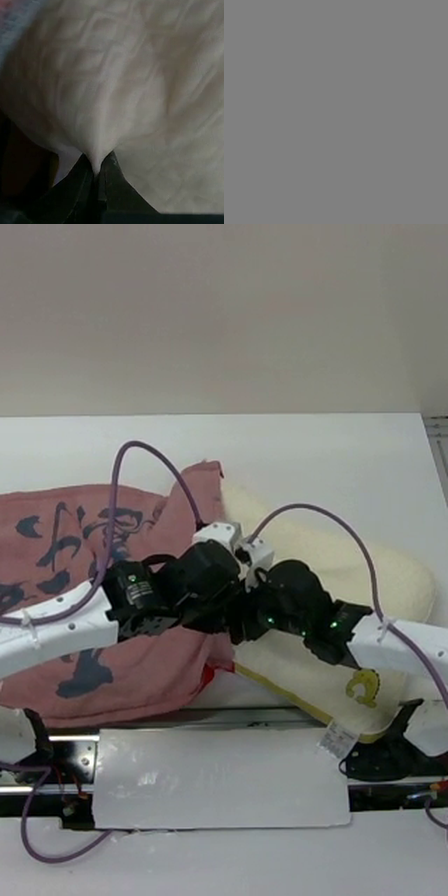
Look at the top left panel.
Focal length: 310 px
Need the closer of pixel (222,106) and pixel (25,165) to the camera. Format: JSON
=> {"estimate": "pixel (222,106)"}
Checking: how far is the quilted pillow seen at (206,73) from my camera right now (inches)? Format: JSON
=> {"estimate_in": 4.9}
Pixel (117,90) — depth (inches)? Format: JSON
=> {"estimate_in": 5.0}
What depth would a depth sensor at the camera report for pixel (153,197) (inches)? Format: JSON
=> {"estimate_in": 5.5}
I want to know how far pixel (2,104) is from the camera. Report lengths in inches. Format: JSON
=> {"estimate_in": 5.6}
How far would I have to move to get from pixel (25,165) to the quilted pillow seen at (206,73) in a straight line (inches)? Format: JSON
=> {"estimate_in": 3.7}
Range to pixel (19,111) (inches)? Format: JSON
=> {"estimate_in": 5.5}
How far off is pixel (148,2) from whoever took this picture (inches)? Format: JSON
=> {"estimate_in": 4.8}
